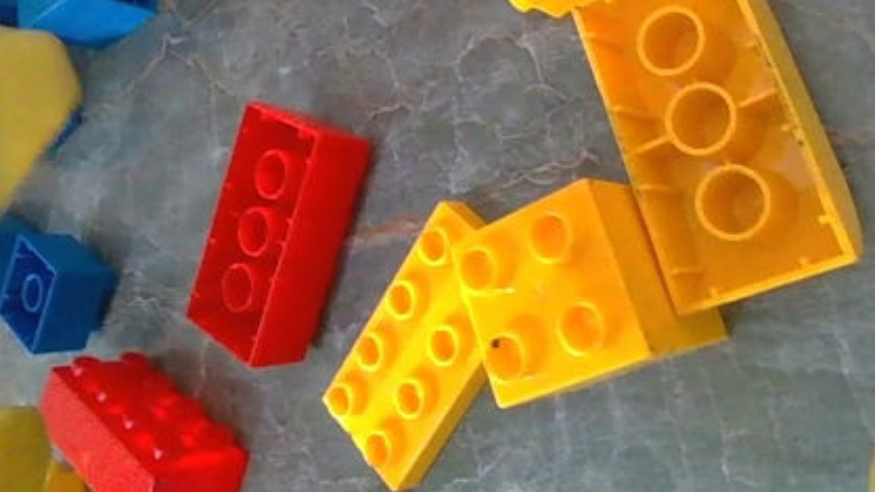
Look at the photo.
If both were identical tools, which would look smaller to this wrist camera, the square yellow brick at pixel (562, 281) or the red lego at pixel (143, 444)?

The red lego

If the image is split into two equal columns numbered 0 and 1 from the left, which holds the red lego at pixel (143, 444), column 0 or column 1?

Column 0

Which direction would be a mistaken instruction for sliding from the square yellow brick at pixel (562, 281) over to the red lego at pixel (143, 444) in this image, left or right?

Right

In standard image coordinates, where y grows downward, which of the red lego at pixel (143, 444) or the square yellow brick at pixel (562, 281) has the larger y value?

The red lego

If a waterline drawn on the image rose steadily from its bottom edge, which of the square yellow brick at pixel (562, 281) or the red lego at pixel (143, 444) would it reach first?

The red lego

